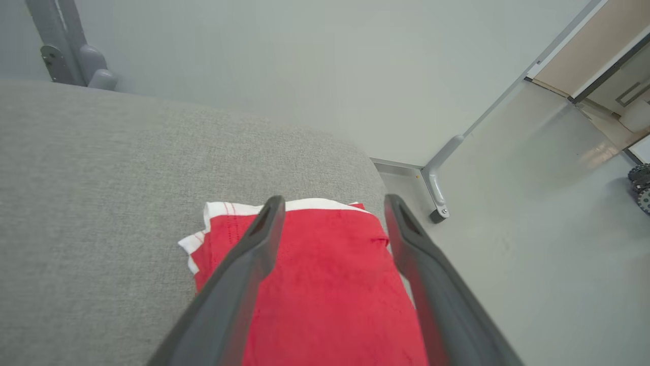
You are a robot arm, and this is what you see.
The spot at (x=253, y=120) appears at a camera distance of 311 millimeters.
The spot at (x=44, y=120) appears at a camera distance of 208 millimeters.
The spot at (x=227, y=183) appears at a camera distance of 238 millimeters.
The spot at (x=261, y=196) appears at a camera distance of 244 millimeters.
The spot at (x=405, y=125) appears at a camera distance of 720 millimeters.
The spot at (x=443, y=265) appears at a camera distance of 71 millimeters.
